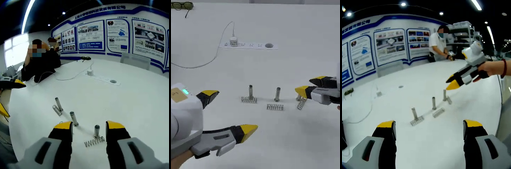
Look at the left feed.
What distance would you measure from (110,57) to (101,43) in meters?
0.536

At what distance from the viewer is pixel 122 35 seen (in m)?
1.486

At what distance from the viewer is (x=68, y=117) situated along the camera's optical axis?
23.0 centimetres

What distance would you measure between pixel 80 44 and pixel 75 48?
1.125 feet

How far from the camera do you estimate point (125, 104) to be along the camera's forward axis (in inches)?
9.93

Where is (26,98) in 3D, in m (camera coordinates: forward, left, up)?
(0.332, 0.343, -0.075)

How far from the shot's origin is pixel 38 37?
321.1cm

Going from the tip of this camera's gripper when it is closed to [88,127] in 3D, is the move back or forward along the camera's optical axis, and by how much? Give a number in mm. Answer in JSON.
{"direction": "forward", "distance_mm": 67}

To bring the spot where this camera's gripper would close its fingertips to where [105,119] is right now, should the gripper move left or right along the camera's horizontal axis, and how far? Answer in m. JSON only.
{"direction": "right", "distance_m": 0.052}

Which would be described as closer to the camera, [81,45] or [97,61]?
[97,61]

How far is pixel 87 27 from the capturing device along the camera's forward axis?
2.033 meters

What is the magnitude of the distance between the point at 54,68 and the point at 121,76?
0.695m

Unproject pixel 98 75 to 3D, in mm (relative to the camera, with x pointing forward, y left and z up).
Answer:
(518, -101, 64)

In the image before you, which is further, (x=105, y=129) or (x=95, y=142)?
(x=105, y=129)

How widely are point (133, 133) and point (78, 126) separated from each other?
16.7 centimetres

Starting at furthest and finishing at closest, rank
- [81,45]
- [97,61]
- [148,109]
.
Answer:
[81,45] → [97,61] → [148,109]

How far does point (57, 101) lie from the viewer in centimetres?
23.2

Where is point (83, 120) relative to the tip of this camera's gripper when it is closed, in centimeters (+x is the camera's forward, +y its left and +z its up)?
(9.2, 1.8, -4.8)

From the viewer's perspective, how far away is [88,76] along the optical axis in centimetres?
50.7

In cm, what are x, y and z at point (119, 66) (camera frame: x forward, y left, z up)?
(72.3, -37.6, 20.0)

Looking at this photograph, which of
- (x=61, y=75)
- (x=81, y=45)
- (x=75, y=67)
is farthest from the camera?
(x=81, y=45)

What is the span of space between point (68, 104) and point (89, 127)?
13.2 cm

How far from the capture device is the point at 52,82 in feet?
1.558

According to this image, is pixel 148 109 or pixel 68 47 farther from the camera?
pixel 68 47

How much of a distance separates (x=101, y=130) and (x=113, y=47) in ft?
7.229

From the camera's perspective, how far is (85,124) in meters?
0.201

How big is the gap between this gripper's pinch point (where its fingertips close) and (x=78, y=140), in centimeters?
9.3
